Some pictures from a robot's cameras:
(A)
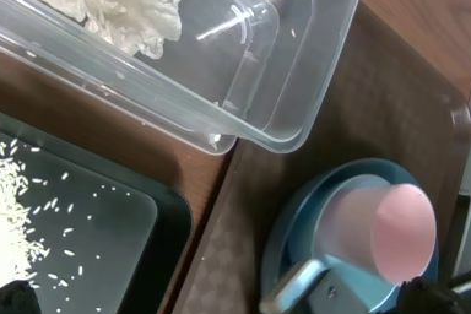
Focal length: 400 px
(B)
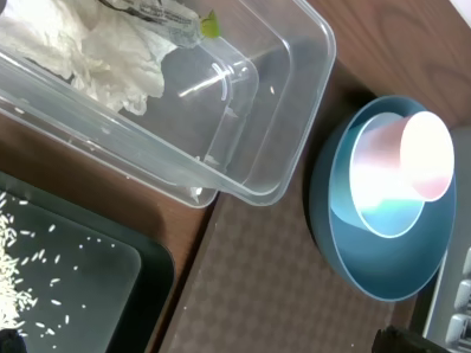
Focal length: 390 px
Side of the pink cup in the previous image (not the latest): right.
